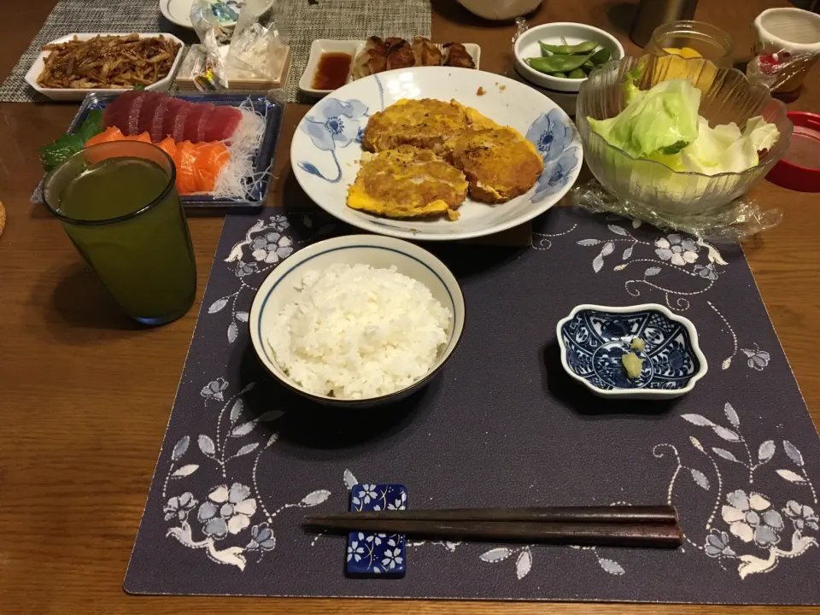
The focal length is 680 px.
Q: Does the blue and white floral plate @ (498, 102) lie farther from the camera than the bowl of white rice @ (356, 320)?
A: Yes
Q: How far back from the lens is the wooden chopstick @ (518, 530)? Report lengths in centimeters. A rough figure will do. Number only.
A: 37
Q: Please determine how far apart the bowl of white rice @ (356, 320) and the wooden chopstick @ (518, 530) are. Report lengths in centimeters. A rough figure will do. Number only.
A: 15
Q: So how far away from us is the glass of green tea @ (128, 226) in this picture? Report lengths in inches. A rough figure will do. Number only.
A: 16
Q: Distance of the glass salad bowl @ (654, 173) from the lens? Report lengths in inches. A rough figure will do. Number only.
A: 20
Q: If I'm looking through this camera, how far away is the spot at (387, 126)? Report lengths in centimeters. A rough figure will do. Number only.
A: 56
